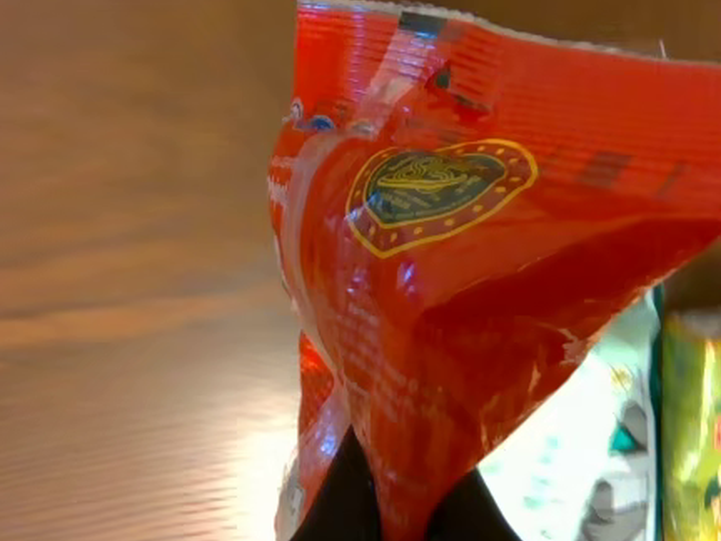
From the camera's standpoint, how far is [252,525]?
0.276 m

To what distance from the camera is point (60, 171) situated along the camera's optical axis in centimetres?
25.9

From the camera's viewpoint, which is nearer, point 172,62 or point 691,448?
point 691,448

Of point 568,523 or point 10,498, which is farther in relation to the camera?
point 10,498

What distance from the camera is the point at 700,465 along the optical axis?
0.221 meters

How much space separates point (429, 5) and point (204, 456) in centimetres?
23.7

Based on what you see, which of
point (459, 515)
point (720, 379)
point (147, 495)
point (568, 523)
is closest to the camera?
point (459, 515)

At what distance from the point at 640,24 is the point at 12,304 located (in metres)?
0.318

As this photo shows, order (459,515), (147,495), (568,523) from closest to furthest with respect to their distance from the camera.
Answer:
(459,515) < (568,523) < (147,495)

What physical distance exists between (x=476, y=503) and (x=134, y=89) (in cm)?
24.6

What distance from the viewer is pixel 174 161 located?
0.254 meters

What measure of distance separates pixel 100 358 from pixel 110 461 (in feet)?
0.175

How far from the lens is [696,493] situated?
0.223m

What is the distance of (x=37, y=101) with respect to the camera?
256mm

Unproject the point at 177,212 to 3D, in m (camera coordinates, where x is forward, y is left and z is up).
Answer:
(0.257, 0.085, 0.027)

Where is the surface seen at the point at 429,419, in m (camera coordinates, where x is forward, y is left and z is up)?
(0.072, -0.009, -0.020)

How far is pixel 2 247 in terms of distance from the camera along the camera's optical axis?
26.7 cm

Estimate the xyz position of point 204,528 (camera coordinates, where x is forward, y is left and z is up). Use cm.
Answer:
(27.8, 7.8, -13.0)

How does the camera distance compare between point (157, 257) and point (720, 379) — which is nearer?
point (720, 379)

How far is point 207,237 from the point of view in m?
0.257

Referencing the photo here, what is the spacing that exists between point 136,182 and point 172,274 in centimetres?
4.6

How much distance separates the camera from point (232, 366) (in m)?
0.265

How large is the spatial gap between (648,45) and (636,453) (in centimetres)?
18.2
